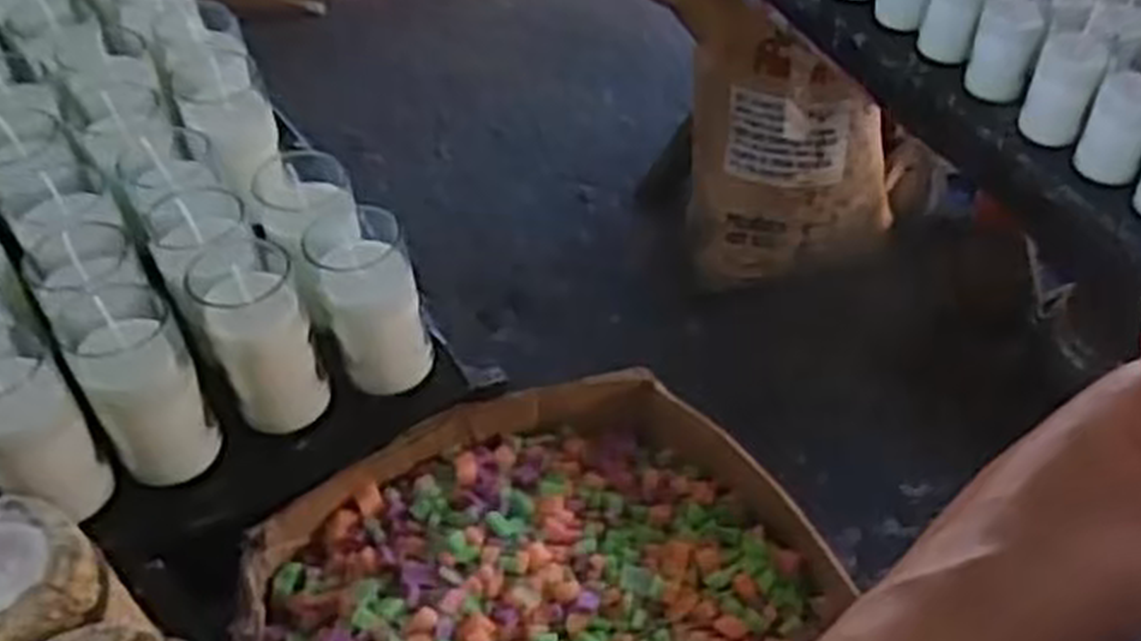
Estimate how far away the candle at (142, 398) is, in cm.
77.1
